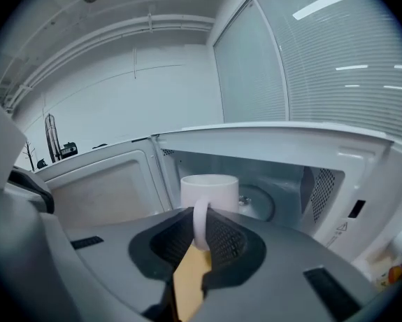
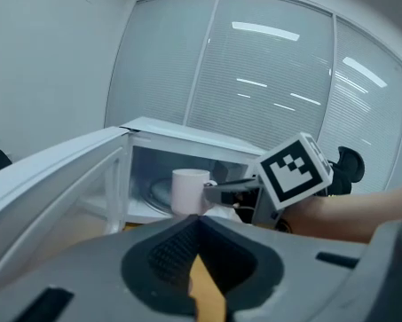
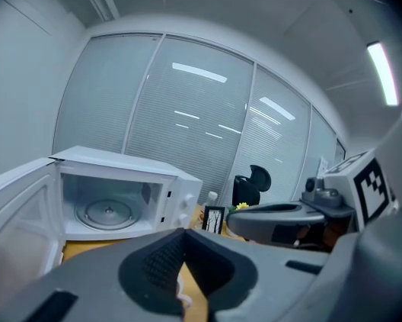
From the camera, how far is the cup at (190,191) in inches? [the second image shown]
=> 10.2
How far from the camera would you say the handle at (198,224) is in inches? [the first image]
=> 4.0
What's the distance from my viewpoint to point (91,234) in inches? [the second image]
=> 5.6
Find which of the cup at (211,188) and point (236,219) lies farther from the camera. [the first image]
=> cup at (211,188)
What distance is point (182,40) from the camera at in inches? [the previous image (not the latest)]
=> 37.0
